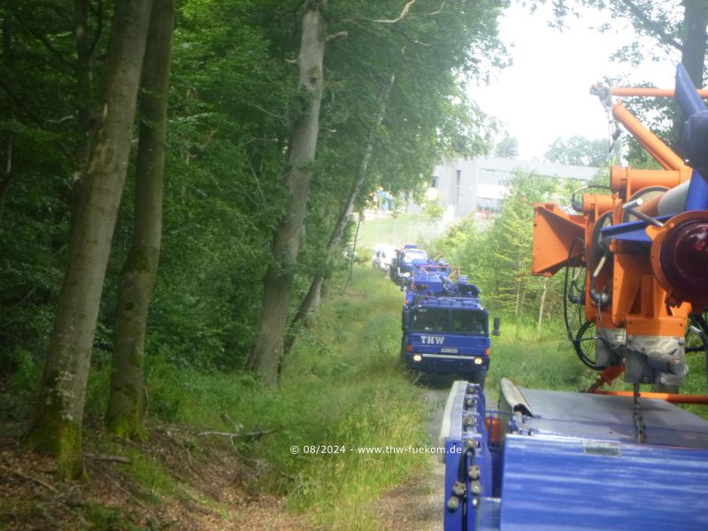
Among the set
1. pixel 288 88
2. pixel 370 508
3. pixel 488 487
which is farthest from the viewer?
pixel 288 88

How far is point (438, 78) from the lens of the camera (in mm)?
24172

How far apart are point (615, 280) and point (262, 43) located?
40.6 feet

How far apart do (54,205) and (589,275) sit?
26.2 feet

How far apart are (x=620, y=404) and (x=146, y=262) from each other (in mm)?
5941

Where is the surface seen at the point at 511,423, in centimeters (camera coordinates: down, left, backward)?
(108, -108, -607)

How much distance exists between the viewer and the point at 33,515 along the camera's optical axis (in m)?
7.04

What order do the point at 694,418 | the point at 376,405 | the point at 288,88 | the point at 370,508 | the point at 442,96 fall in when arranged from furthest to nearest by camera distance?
the point at 442,96 > the point at 288,88 > the point at 376,405 > the point at 370,508 > the point at 694,418

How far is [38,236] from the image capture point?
12750mm

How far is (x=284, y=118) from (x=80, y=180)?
317 inches

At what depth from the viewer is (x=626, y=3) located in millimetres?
17250

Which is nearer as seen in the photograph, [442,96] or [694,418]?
[694,418]

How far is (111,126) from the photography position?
8523 millimetres

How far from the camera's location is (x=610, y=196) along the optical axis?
8.34 meters

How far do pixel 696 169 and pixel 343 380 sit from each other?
1816 cm

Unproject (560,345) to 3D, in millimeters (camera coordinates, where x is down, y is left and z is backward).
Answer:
(2311, -5964, -25594)

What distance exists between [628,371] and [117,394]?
21.6 feet

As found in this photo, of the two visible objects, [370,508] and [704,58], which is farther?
[704,58]

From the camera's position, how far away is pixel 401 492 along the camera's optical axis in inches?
426

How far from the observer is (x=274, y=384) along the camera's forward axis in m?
19.5

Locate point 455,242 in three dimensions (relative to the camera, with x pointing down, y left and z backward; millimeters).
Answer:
(-1473, -6613, -57875)

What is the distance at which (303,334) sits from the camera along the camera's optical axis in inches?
969
